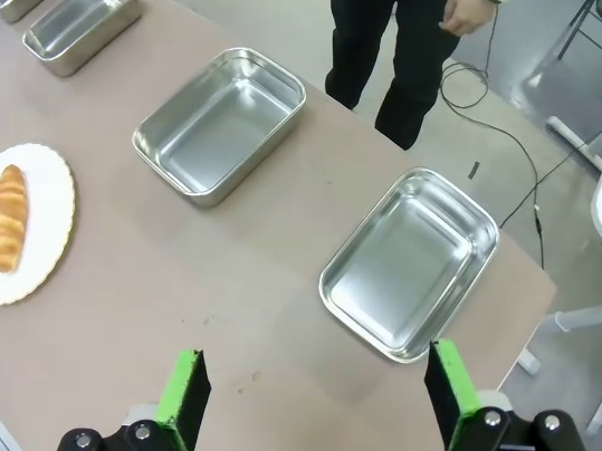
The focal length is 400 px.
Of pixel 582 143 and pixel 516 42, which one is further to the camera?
pixel 516 42

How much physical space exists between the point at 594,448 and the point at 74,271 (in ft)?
5.913

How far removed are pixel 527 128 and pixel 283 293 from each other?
160.6 cm

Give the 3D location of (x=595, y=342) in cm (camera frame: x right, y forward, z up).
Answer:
(117.5, 125.3, -44.7)

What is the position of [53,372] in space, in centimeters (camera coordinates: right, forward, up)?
(-29.0, 38.7, -16.9)

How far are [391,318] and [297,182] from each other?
187mm

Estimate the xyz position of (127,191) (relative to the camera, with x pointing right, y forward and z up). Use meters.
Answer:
(-0.211, 0.460, 0.043)

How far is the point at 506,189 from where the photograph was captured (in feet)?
4.810

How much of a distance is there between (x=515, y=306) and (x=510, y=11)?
2.048 metres

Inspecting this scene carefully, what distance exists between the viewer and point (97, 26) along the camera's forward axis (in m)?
0.489

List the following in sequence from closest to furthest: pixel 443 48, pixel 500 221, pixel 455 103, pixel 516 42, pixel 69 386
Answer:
1. pixel 69 386
2. pixel 443 48
3. pixel 500 221
4. pixel 455 103
5. pixel 516 42

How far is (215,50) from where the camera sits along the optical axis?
52.9cm

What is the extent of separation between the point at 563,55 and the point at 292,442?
2247 millimetres

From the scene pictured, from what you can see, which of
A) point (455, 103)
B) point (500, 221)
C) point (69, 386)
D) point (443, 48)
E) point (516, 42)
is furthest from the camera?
point (516, 42)

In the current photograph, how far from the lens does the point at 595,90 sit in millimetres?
1645

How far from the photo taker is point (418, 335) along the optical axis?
40.5 centimetres

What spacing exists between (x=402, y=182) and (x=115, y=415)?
0.403 m

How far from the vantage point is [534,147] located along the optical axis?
1530 millimetres

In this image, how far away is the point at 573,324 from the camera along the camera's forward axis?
2.662 feet

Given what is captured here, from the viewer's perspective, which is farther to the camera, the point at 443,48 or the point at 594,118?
the point at 594,118

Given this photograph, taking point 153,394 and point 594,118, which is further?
point 594,118

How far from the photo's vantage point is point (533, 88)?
5.333ft

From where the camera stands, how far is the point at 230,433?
376mm
